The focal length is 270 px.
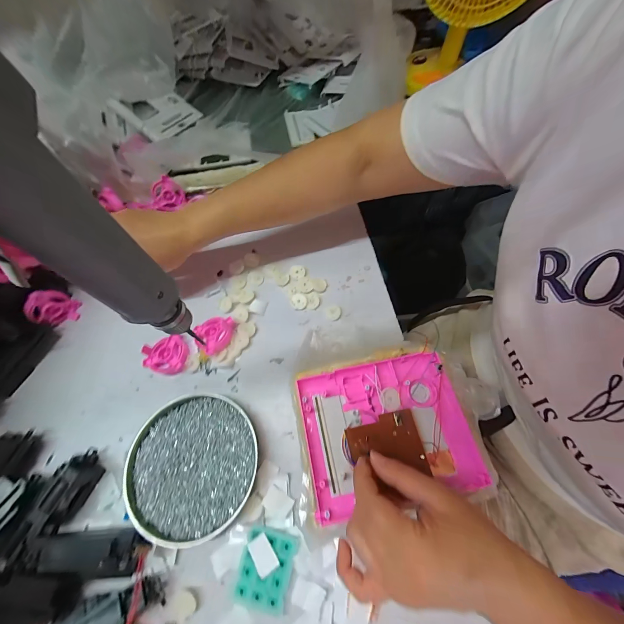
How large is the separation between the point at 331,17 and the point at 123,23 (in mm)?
445

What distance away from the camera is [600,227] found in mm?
177

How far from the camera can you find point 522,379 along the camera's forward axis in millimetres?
240

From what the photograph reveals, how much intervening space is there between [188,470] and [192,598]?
0.11 m

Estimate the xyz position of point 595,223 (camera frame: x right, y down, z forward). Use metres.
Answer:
(0.185, -0.058, 0.177)

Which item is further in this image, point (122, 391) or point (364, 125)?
point (122, 391)

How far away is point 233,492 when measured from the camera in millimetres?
282

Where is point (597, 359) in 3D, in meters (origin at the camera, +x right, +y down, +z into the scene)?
(0.203, 0.034, 0.193)

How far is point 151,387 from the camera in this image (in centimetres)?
34.6

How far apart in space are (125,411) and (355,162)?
40.3 cm

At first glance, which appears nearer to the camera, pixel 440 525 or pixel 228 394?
pixel 440 525

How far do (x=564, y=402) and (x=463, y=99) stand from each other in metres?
0.25

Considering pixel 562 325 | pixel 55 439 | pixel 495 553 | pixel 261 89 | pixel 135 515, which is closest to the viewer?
pixel 495 553

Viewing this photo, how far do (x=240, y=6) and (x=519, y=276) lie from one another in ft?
2.70

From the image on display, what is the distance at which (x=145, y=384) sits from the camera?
1.139 feet

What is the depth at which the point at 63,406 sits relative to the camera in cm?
33.3

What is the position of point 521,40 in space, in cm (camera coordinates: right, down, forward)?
(14.3, -18.6, 18.6)

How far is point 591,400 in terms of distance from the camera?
0.20 meters

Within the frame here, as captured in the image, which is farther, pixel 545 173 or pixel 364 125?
pixel 364 125

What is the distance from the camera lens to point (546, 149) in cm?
19.3

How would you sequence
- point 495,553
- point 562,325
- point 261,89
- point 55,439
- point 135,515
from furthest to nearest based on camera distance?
point 261,89
point 55,439
point 135,515
point 562,325
point 495,553

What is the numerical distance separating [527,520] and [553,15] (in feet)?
1.52

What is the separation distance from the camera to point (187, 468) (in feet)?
0.95
